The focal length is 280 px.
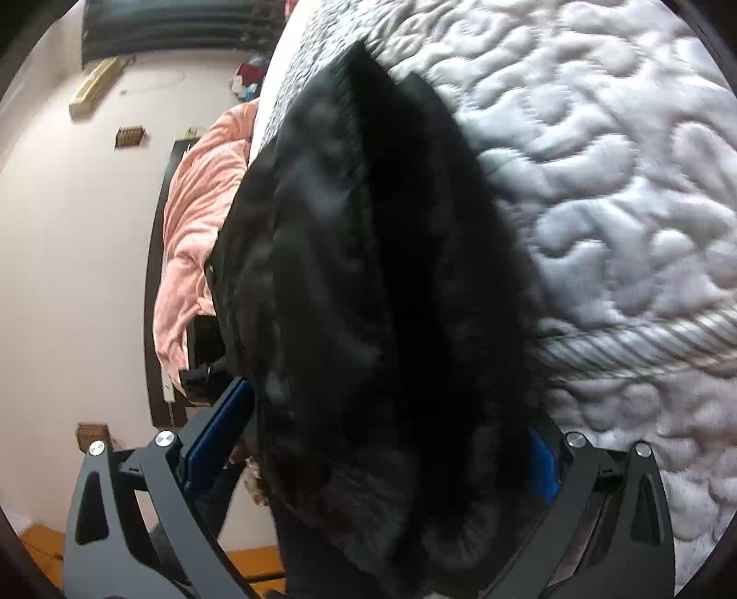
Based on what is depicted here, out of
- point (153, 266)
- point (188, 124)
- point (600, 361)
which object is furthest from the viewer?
point (188, 124)

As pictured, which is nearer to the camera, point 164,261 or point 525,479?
point 525,479

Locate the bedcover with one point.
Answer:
(622,184)

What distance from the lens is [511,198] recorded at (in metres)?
0.079

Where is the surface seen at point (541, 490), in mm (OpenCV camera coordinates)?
(53, 58, 60)

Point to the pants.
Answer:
[369, 277]

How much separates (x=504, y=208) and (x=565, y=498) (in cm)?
8.7

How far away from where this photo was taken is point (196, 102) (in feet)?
5.561

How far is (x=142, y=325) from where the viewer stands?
1.264 metres

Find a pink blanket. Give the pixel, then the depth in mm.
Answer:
(194, 221), 962 mm

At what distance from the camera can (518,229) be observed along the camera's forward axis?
0.261 feet

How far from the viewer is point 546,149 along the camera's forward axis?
6.2cm

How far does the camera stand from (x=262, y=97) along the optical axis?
0.959 m

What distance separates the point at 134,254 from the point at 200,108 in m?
1.460

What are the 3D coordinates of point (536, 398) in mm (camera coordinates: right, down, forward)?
(56, 32, 79)

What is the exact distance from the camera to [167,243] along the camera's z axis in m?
1.094

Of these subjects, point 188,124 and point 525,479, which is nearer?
point 525,479

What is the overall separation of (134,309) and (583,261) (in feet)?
6.211

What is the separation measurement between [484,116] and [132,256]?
78.05 inches

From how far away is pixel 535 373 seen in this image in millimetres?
79
